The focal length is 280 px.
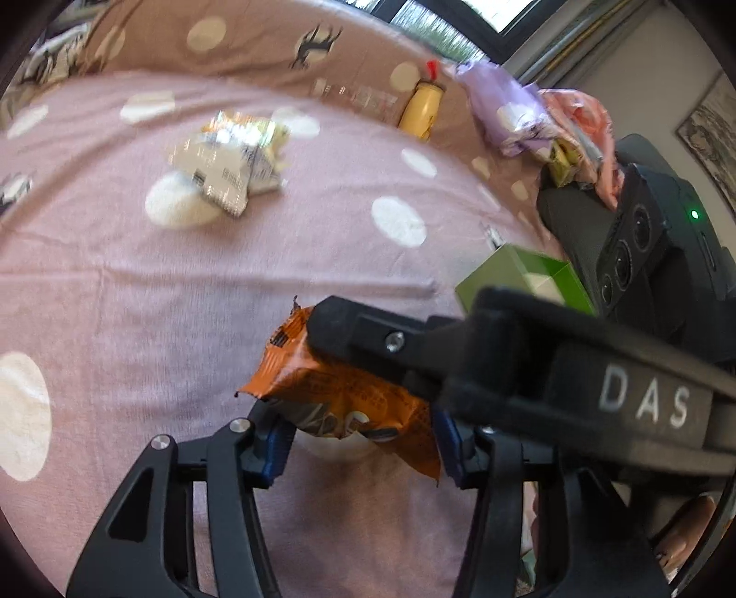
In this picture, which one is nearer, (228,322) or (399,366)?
(399,366)

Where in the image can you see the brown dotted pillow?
[258, 41]

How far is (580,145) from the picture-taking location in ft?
1.855

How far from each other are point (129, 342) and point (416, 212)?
0.996 feet

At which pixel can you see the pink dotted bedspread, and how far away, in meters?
(137, 322), 0.116 meters

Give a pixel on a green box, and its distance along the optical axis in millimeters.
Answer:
(514, 275), 211 millimeters

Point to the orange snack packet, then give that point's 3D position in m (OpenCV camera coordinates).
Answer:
(340, 405), at (-0.010, 0.037, 0.096)

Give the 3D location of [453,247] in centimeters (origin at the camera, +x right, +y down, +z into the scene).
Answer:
(9.9, -6.4, 31.7)

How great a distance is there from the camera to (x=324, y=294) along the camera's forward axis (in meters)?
0.191

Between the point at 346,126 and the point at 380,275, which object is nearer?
the point at 380,275

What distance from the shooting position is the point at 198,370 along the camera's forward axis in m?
0.124

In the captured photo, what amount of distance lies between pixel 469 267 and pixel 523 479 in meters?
0.281

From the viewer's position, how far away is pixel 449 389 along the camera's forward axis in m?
0.044

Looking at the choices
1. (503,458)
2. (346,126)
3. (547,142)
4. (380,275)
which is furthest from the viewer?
(547,142)

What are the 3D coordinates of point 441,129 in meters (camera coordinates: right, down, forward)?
(0.166, -0.392, 0.543)

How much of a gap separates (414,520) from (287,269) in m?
0.181

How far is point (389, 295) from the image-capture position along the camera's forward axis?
221mm

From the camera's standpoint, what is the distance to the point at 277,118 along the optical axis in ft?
0.934

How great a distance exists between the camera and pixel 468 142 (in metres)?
0.587

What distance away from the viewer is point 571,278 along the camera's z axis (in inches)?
12.78

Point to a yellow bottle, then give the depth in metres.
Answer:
(423, 110), 0.476 metres

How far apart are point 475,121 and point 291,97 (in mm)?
438
